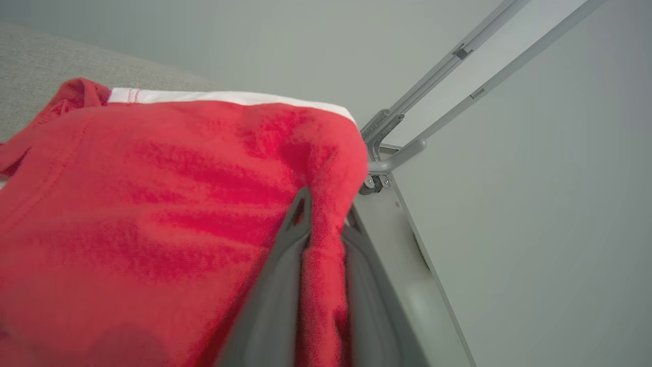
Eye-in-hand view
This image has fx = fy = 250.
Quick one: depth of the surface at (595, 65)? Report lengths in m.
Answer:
0.402 m, roughly.
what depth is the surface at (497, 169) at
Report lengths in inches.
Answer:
Depth: 20.4 in.
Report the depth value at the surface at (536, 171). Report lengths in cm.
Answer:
Its depth is about 46.9 cm.
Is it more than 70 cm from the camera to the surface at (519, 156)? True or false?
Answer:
false
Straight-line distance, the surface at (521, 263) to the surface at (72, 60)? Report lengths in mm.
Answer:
That's roughly 690 mm.
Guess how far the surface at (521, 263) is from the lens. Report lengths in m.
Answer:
About 0.468 m from the camera.
